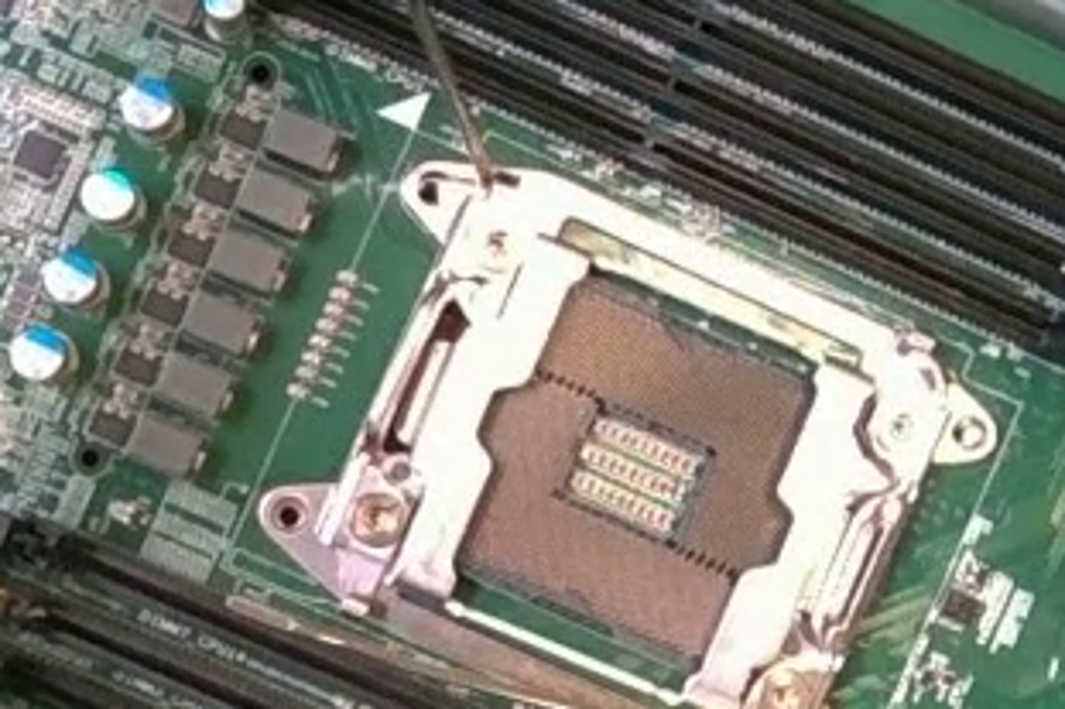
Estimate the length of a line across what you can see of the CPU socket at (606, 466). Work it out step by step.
Real size ≈ 8.5 cm
Edges: (389, 369), (879, 590)
Size in the image = √((879 − 389)² + (590 − 369)²) = 538 px
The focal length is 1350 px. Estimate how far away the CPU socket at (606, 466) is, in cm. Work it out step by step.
Distance = focal length × real size / size in the image = 1350 × 8.5 / 538 = 21.3 cm
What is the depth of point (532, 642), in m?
0.21
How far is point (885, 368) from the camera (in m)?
0.21
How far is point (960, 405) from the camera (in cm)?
21.7
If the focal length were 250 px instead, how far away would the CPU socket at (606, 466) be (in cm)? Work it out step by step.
Distance = focal length × real size / size in the image = 250 × 8.5 / 538 = 3.9 cm
